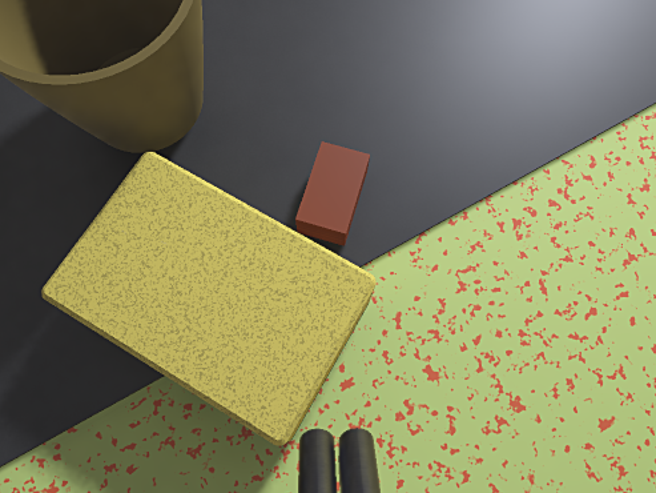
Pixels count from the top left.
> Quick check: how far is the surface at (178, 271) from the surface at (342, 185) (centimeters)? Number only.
8
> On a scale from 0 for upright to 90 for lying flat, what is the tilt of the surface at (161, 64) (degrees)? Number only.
8
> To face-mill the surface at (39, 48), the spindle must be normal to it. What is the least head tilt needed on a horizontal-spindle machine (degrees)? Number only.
11
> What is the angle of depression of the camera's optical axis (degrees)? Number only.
73
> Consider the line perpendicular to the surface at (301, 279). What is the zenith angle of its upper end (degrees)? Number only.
0
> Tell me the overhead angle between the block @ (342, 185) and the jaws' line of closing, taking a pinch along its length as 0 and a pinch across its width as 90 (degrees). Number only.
73
